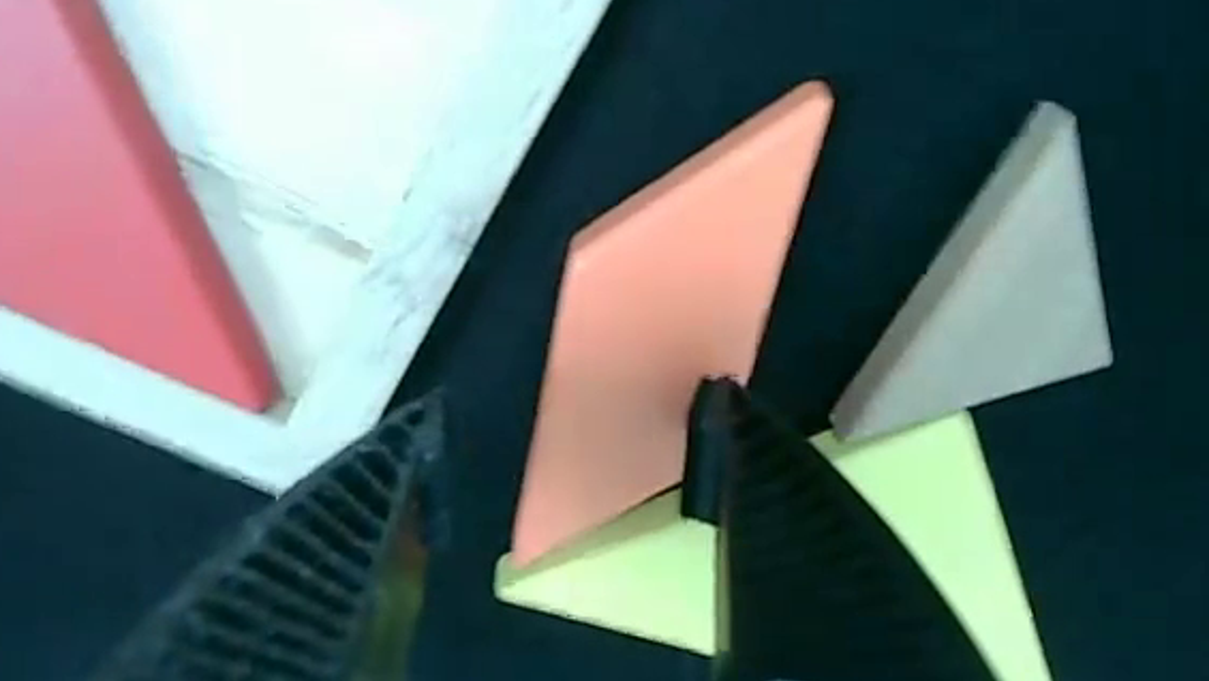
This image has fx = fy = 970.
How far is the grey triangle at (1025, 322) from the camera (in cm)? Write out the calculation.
Physical size ≈ 2.7 cm
Edge pixels: (933, 261), (1097, 370)
Size in pixels = √((1097 − 933)² + (370 − 261)²) = 197 px
Depth = focal length × physical size / size in pixels = 970 × 2.7 / 197 = 13.3 cm
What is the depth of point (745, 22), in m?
0.119
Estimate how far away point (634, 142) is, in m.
0.125
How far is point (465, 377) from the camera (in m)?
0.138
